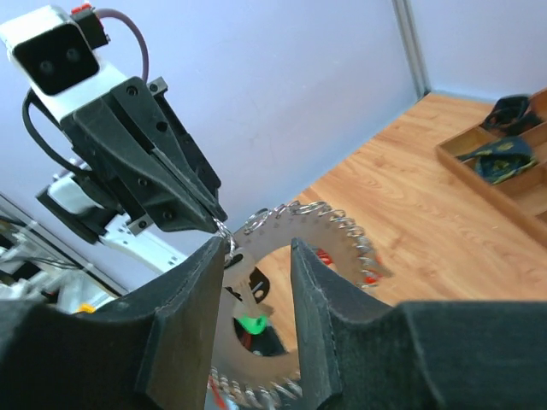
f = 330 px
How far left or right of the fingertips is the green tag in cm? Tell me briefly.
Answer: The TCP must translate sideways to align with the green tag, by 0.4 cm left.
